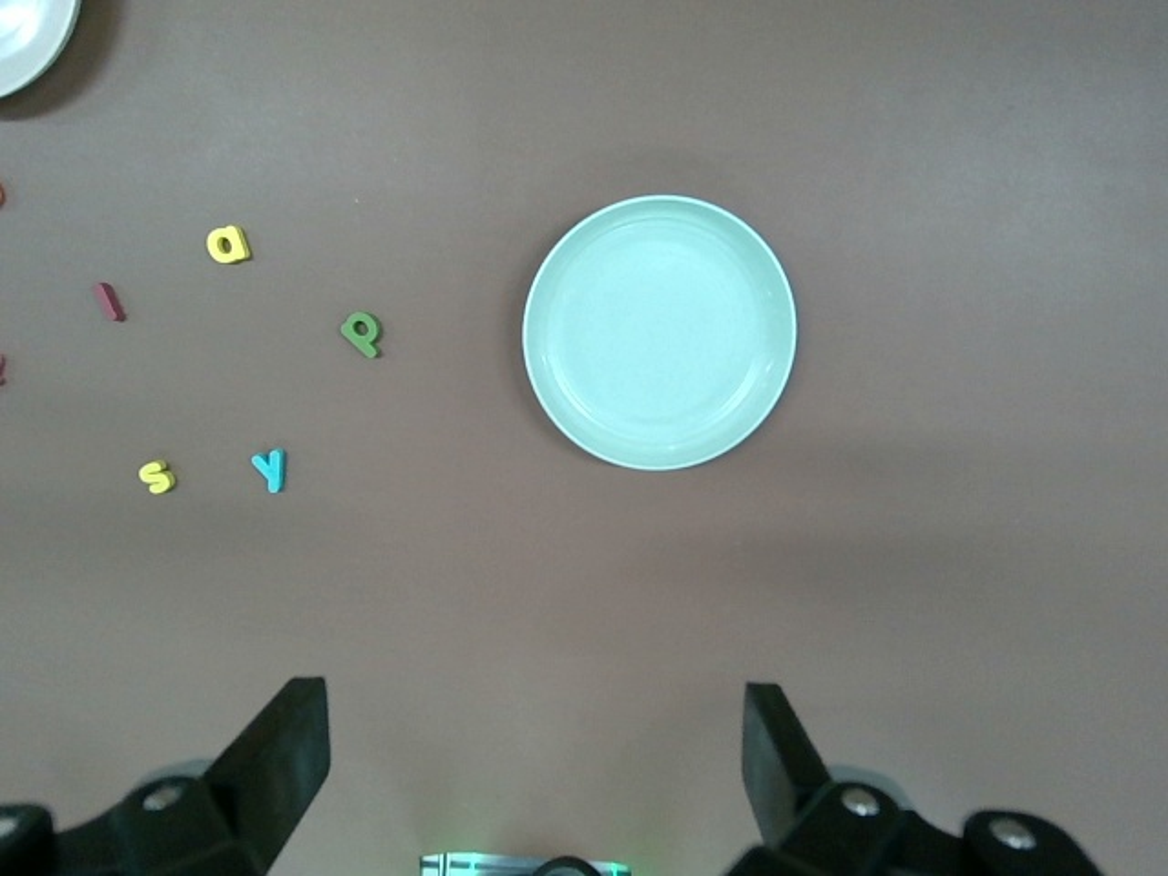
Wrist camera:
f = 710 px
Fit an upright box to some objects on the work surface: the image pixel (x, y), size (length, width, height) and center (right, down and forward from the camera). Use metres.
light turquoise plate: [659, 331], [0.194, 0.193, 0.021], [0.055, -0.075, 0.526] m

